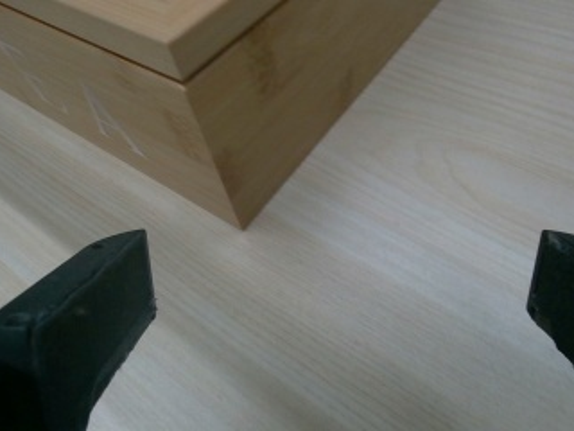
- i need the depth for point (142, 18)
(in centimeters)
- Approx. 10.2 centimeters.
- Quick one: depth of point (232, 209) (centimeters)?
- Approx. 15.2 centimeters.
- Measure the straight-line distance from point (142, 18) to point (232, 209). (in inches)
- Approx. 2.8 inches.
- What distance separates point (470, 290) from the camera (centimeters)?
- Approx. 14.0 centimeters.
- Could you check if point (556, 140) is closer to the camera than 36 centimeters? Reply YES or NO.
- YES.
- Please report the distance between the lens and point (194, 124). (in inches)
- Approx. 4.6 inches.
